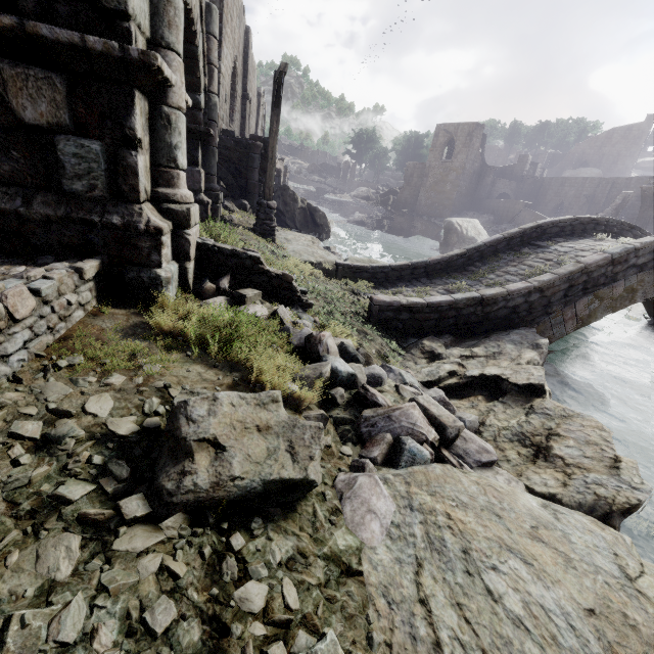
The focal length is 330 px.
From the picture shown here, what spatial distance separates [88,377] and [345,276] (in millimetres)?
9051

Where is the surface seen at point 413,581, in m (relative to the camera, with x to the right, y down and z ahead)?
(0.60, 1.77, 2.27)

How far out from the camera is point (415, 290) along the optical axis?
1076 cm

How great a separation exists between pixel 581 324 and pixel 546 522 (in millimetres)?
8229

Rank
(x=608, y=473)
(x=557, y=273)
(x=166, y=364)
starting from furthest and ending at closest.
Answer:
(x=557, y=273) > (x=608, y=473) > (x=166, y=364)

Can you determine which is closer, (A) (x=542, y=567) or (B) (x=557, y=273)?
(A) (x=542, y=567)

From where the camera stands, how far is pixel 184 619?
1651 mm

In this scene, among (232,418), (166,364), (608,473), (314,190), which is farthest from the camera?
(314,190)

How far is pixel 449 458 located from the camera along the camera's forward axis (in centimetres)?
378

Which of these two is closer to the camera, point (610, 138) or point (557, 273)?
point (557, 273)

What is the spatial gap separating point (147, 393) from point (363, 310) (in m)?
6.05

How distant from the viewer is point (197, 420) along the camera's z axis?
2291mm

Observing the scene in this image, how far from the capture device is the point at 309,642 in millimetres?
1731

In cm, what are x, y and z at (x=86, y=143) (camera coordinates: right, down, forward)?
(-273, -208, 371)

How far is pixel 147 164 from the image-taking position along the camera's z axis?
14.1 feet

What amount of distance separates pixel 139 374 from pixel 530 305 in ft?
29.6

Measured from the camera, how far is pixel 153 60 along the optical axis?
11.3 ft

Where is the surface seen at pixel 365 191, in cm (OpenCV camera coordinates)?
(654, -2311, 5581)

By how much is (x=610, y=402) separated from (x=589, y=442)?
22.3ft

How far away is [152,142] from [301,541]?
16.3 feet

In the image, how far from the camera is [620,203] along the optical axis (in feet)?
84.2

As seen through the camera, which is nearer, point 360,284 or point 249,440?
point 249,440

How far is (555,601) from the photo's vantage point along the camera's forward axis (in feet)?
7.48
